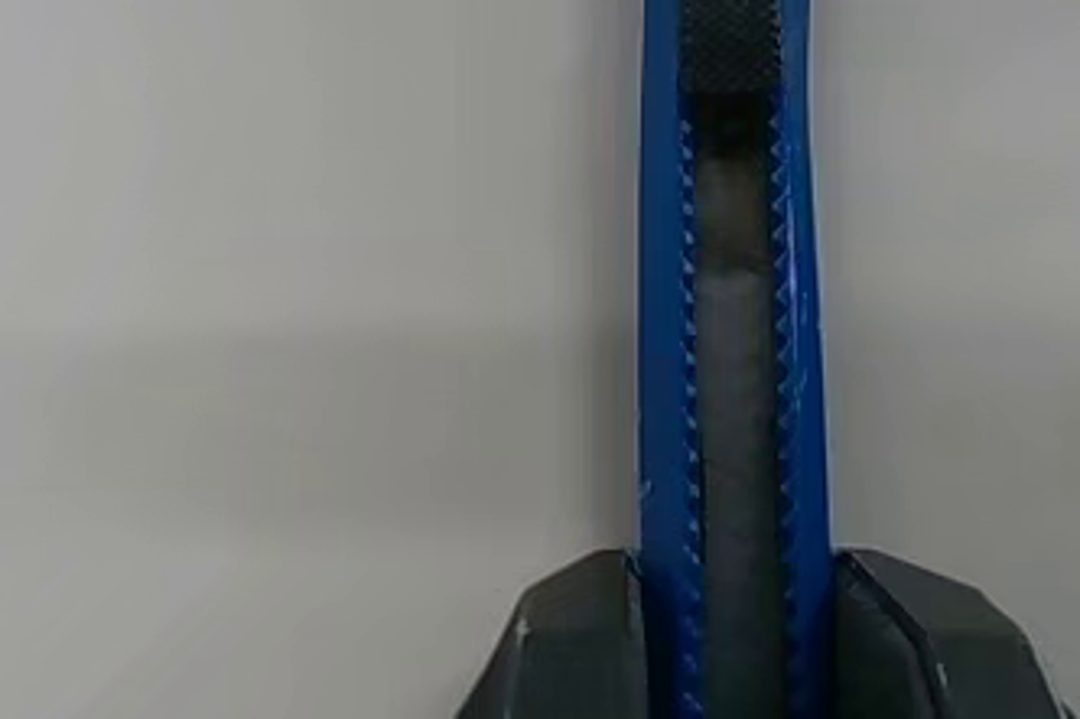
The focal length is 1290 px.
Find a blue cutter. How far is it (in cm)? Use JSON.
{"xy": [736, 385], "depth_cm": 9.7}
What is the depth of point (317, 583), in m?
0.104
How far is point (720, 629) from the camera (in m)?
0.092
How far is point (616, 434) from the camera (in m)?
0.105
